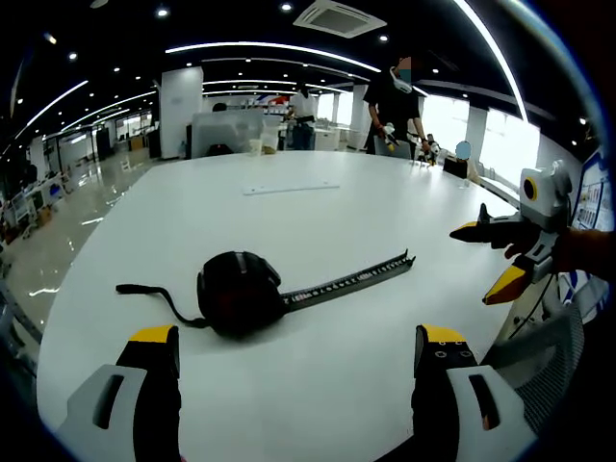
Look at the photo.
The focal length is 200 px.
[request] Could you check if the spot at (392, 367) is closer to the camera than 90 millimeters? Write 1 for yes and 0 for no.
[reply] 0
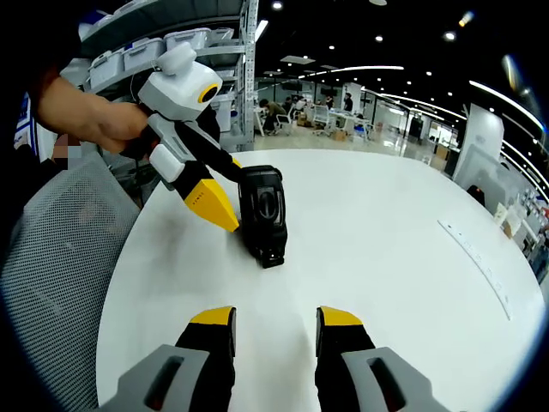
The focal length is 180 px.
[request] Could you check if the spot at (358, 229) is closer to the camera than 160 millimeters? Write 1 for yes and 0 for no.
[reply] 0
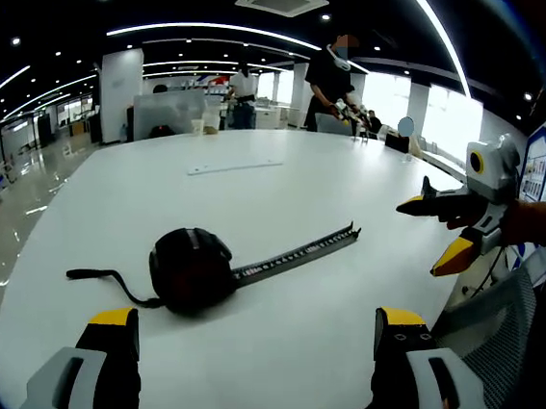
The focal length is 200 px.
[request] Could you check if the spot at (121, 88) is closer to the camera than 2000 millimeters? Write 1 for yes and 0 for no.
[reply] 0
